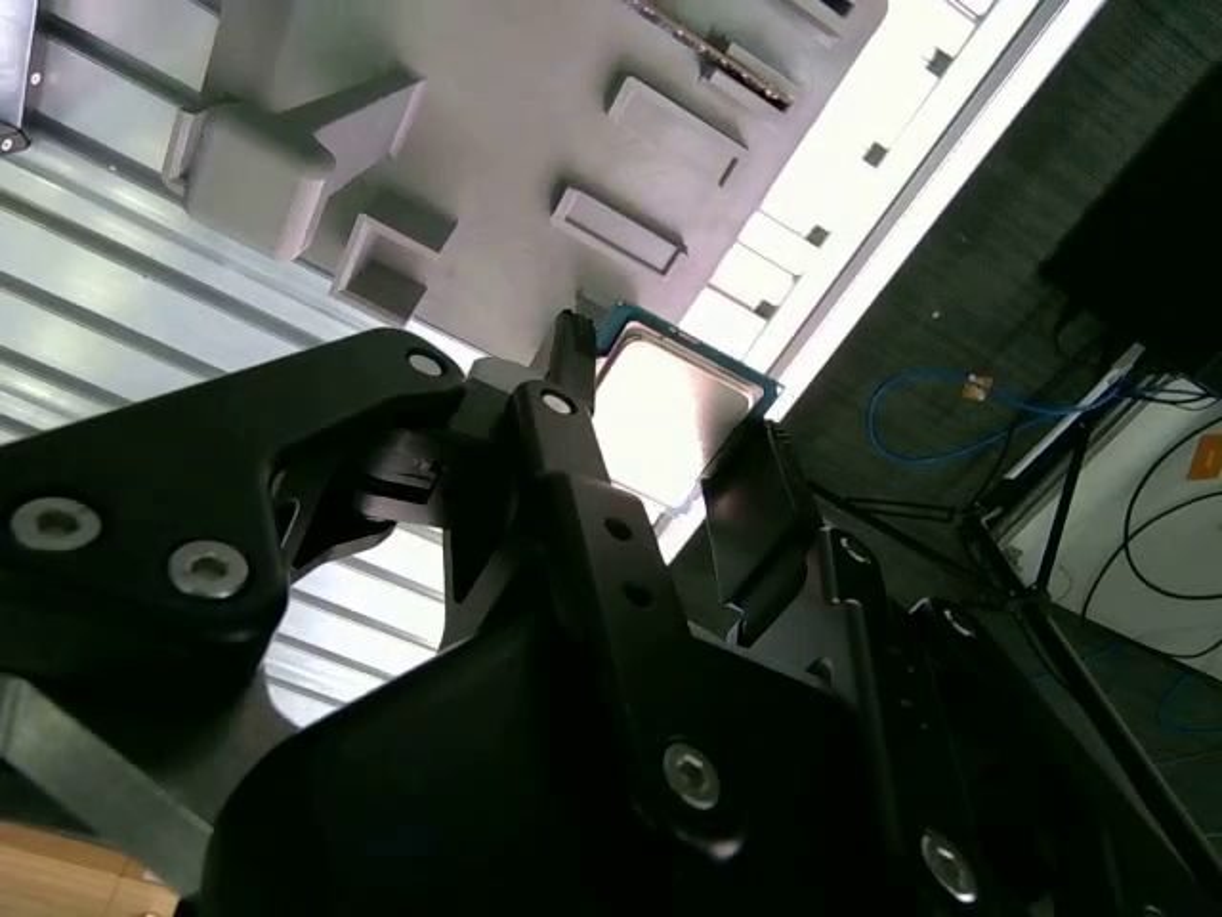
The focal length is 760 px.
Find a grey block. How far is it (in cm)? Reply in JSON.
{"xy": [638, 109], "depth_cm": 29.1}
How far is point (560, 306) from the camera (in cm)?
34.4
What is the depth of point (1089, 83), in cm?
105.7
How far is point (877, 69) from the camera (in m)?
0.298
